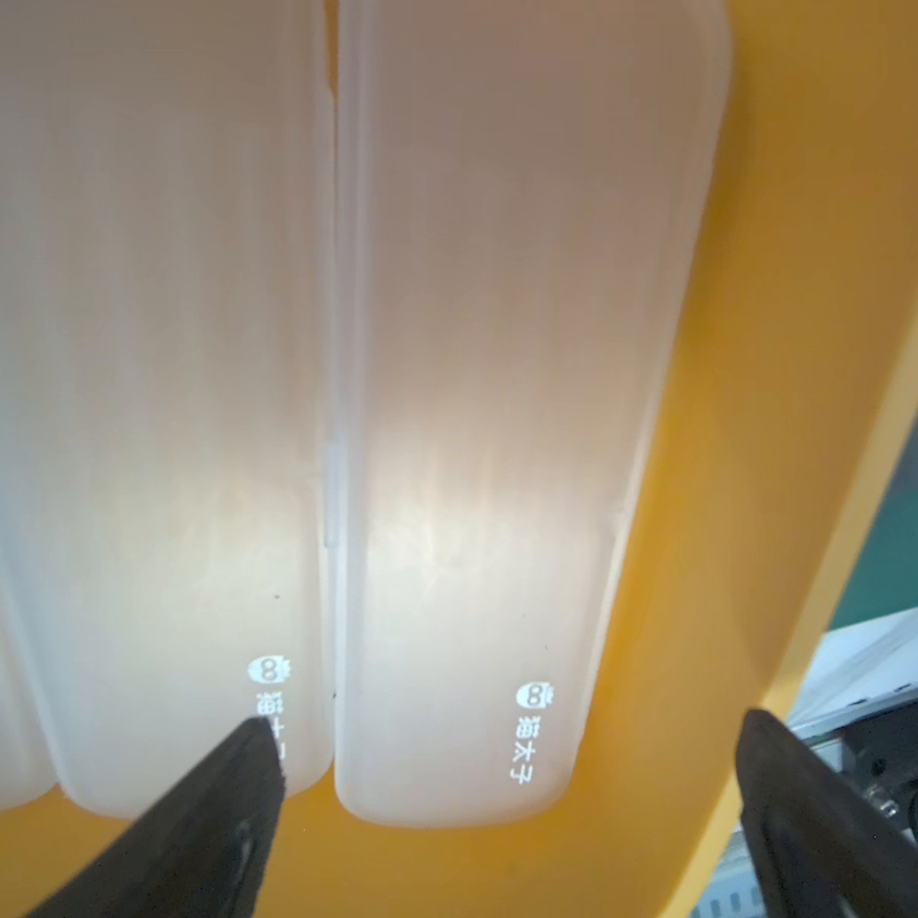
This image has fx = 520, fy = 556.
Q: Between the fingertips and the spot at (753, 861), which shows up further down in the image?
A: The spot at (753, 861).
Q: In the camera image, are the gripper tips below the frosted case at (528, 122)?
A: Yes.
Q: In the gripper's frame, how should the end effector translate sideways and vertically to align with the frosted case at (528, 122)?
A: Right: 0.2 inches; up: 3.8 inches.
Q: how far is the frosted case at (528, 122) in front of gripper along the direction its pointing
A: 2.5 inches.
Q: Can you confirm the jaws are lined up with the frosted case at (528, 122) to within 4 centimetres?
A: no
